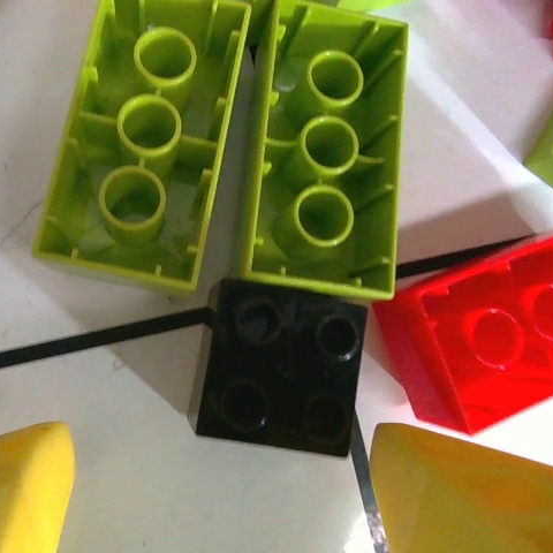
**In this wrist-cam shot, is the red brick at <493, 334> right of the fingers? Yes or no?**
yes

**How far forward, along the gripper's axis, is the red brick at <493, 334> from the tips of the jaws, in cm?**
1.3cm

**The square black four-stud brick at <279, 363>, relative to the gripper: left side or right side?**
right

